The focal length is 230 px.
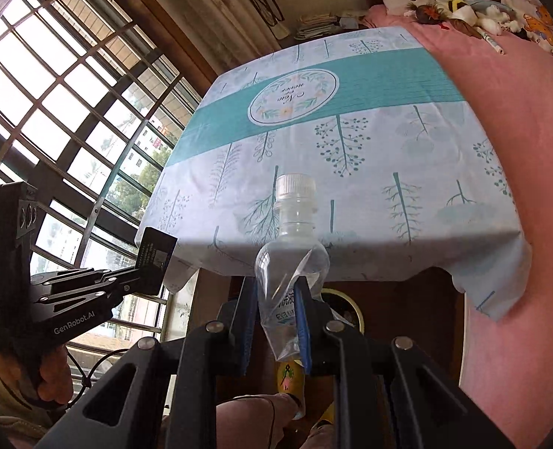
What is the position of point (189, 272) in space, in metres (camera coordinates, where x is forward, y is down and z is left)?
(0.559, 0.125, 0.228)

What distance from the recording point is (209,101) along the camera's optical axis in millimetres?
609

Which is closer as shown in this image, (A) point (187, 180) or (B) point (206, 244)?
(B) point (206, 244)

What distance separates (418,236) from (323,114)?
25.2 centimetres

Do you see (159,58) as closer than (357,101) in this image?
No

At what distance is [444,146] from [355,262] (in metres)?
0.195

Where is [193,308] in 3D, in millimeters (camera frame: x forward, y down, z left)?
(740, 303, 296)

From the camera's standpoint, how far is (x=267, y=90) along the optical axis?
1.547 feet

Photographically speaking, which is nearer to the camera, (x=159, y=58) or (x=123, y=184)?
(x=123, y=184)

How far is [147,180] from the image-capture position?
0.745 m

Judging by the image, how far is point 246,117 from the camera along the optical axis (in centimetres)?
45.0

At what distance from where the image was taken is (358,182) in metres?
0.262

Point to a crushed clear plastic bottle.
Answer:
(291, 255)

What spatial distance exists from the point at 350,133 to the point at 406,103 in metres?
0.113

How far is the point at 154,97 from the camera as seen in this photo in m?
0.741

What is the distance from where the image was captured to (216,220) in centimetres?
34.3

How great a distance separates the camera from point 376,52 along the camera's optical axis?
0.374m

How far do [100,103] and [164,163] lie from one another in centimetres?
37.3
